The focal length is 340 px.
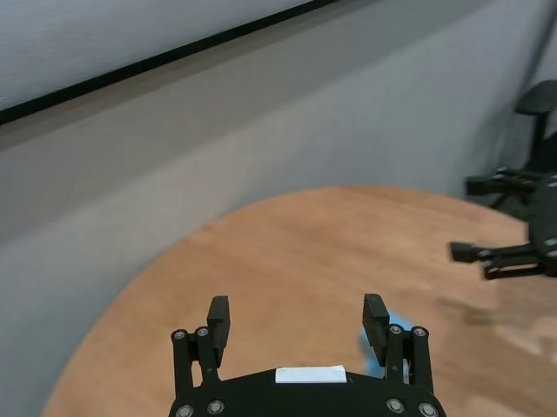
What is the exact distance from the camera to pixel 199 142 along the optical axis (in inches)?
18.15

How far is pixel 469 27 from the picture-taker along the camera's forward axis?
0.765m

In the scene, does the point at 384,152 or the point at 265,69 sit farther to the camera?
the point at 384,152

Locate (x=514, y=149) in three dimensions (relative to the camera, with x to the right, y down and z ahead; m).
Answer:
(0.872, -0.226, 1.227)

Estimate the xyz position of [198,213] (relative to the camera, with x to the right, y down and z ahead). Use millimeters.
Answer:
(-113, 2, 508)

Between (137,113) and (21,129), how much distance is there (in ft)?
0.373

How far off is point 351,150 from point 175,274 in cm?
41.5

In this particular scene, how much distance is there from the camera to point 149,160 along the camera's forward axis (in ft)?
1.399

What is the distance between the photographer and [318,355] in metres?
0.333

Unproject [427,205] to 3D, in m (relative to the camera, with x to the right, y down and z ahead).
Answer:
(0.210, -0.009, 0.466)

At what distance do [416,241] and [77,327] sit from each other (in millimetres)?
460

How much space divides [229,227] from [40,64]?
0.295m

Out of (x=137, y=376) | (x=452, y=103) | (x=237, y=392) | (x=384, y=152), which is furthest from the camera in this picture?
(x=452, y=103)

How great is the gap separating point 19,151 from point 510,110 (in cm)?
135.2

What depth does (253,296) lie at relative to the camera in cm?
40.3

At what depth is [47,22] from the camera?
0.973ft

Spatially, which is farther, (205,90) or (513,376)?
(205,90)

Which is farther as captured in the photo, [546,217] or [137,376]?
[137,376]

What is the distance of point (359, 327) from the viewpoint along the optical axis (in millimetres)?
349

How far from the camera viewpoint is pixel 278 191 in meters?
0.594

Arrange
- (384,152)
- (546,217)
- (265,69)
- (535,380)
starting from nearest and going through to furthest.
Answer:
1. (546,217)
2. (535,380)
3. (265,69)
4. (384,152)

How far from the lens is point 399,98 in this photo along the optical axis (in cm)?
70.8

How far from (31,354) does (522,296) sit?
1.890ft
